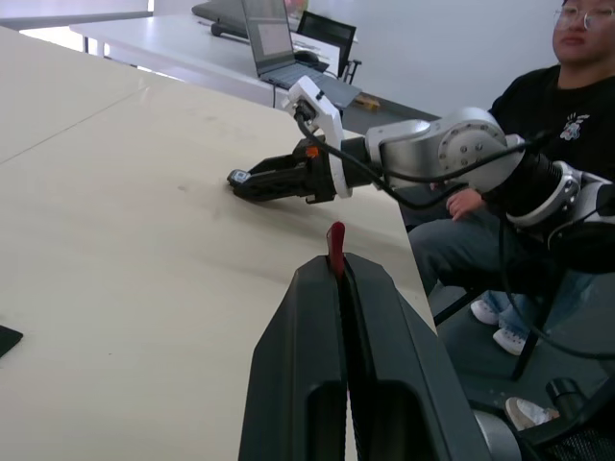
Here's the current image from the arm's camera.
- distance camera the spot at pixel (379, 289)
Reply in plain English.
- The scene depth at the spot at pixel (379, 289) is 78 millimeters.
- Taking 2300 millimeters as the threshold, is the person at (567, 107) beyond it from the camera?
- no
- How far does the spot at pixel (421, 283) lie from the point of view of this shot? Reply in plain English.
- The z-distance from the camera to the spot at pixel (421, 283) is 366 millimeters.
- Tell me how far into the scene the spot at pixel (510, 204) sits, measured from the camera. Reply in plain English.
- As far as I can tell, the spot at pixel (510, 204) is 359 millimeters from the camera.
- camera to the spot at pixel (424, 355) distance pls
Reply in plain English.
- The z-distance from the camera to the spot at pixel (424, 355) is 64 millimeters.
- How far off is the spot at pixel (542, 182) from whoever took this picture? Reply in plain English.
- The depth of the spot at pixel (542, 182) is 342 millimeters.
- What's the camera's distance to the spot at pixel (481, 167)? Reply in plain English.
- Measured from the camera, the spot at pixel (481, 167) is 336 millimeters away.
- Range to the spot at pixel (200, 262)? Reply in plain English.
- The range from the camera to the spot at pixel (200, 262) is 301 millimeters.
